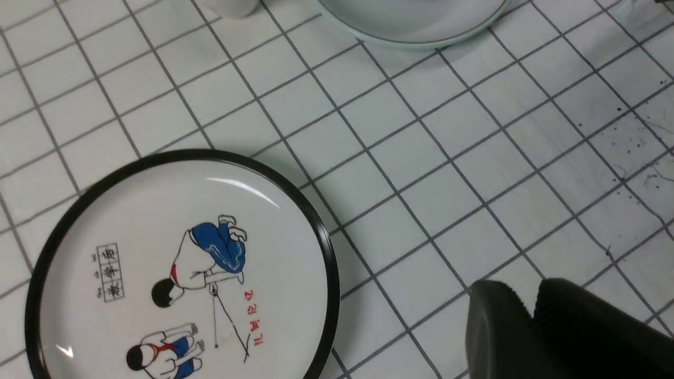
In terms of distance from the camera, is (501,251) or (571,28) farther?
(571,28)

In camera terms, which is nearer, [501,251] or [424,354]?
[424,354]

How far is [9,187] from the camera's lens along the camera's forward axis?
0.337 m

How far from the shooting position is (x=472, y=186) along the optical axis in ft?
1.130

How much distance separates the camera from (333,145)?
35.3cm

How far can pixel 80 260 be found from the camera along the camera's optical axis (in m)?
0.312

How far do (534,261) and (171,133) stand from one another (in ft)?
0.901

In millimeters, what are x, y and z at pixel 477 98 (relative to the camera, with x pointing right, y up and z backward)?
(108, 76, -370)

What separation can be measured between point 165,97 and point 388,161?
0.581 ft

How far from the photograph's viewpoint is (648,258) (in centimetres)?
32.8

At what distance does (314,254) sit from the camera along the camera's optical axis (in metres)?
0.310

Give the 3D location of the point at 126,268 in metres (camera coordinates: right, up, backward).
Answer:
(-0.139, -0.048, -0.312)

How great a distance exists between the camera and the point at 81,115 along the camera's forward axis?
1.171 ft

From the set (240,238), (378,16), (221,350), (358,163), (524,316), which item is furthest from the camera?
(378,16)

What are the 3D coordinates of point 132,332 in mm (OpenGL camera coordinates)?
(-129, -86, -299)

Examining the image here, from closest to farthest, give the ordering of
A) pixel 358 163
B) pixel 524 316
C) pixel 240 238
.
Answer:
pixel 524 316 → pixel 240 238 → pixel 358 163

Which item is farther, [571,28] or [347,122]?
[571,28]

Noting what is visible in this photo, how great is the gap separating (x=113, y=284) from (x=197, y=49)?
0.623 ft

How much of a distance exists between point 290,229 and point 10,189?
0.202 meters

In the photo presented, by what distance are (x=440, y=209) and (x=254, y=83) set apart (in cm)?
17.2

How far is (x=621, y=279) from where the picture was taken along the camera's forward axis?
32.3 centimetres

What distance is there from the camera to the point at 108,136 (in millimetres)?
352

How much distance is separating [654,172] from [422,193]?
17.3cm
